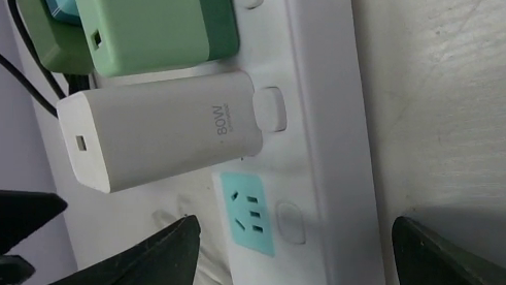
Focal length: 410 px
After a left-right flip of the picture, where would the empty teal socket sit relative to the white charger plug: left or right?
Left
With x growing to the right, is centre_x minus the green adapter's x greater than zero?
Yes
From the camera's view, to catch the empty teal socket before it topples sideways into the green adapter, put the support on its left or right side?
Left
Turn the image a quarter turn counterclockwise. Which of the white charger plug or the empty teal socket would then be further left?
The white charger plug
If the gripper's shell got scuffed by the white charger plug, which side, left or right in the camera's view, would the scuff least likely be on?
Right
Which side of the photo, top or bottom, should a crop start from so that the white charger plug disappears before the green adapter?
Bottom
